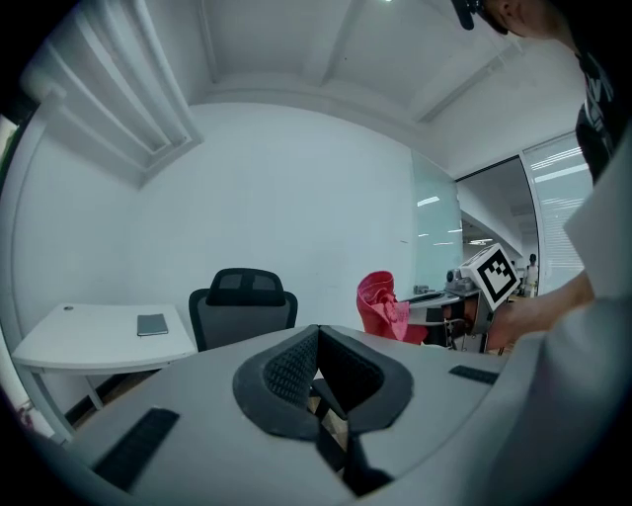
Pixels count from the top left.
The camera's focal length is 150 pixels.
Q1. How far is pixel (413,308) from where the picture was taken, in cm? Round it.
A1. 18

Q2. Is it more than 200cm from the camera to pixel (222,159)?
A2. no

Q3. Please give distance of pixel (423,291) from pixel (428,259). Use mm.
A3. 404

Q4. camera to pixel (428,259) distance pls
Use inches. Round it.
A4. 51

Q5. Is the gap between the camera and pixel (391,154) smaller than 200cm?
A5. yes

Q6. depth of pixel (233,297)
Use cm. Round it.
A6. 61

